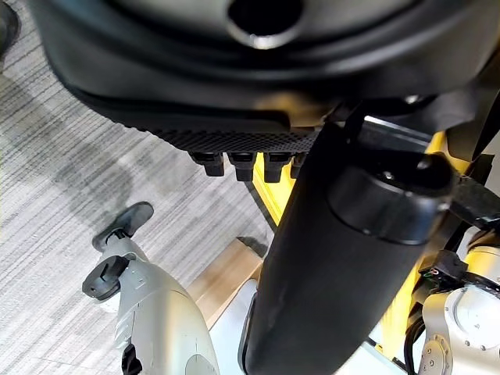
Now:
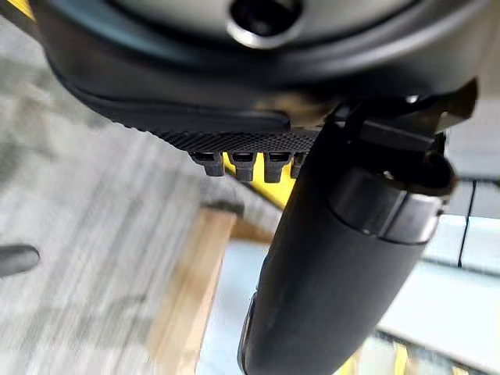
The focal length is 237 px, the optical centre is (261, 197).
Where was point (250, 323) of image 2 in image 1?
on the gripper
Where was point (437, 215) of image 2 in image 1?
on the gripper
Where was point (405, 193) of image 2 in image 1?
on the gripper
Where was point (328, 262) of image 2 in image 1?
on the gripper
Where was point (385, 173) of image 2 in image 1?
on the gripper
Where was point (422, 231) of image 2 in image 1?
on the gripper
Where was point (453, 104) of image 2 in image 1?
on the gripper
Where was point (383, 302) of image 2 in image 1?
on the gripper
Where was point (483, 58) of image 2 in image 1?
on the gripper
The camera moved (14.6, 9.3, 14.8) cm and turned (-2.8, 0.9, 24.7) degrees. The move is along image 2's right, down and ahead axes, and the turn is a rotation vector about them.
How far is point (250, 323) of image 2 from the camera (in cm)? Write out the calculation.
Match in image 1: it moves with the camera, so can't triangulate
Depth by eye ≈ 7.5 cm
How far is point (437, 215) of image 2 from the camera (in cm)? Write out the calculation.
Match in image 1: it moves with the camera, so can't triangulate
Depth by eye ≈ 4.8 cm
